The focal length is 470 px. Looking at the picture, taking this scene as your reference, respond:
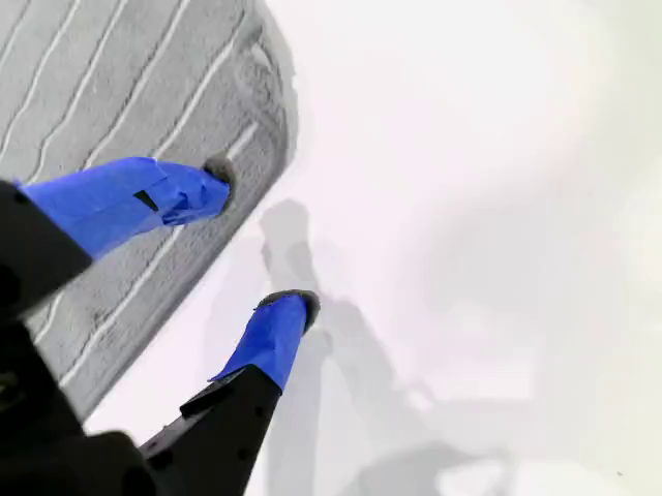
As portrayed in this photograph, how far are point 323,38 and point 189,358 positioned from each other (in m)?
0.136

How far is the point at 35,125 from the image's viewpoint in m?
0.221

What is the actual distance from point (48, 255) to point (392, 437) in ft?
0.423

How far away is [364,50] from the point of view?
0.544ft

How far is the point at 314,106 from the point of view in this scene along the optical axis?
17.3cm

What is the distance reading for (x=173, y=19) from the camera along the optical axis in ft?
0.609

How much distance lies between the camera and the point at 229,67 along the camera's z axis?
0.582 ft

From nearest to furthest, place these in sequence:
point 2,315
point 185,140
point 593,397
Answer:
1. point 2,315
2. point 593,397
3. point 185,140

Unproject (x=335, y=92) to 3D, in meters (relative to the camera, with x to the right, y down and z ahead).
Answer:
(0.000, -0.056, 0.170)

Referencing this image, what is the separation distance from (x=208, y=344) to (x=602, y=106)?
0.161m

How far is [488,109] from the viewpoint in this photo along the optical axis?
5.92 inches

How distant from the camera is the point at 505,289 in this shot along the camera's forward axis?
0.149 m

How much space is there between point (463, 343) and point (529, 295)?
1.02 inches

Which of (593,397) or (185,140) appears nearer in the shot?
(593,397)

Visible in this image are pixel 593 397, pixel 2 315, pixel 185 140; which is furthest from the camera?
pixel 185 140

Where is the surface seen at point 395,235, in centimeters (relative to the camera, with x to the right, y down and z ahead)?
(2.1, -0.4, 16.2)

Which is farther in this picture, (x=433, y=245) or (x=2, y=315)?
(x=433, y=245)

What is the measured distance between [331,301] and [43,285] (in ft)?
0.357

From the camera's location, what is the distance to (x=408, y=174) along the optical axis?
0.526 ft

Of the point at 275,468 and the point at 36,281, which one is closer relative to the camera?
the point at 36,281

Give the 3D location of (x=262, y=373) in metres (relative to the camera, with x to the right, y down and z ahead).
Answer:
(-0.016, 0.028, 0.102)

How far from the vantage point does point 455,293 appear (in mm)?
155

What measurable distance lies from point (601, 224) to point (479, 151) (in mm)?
42
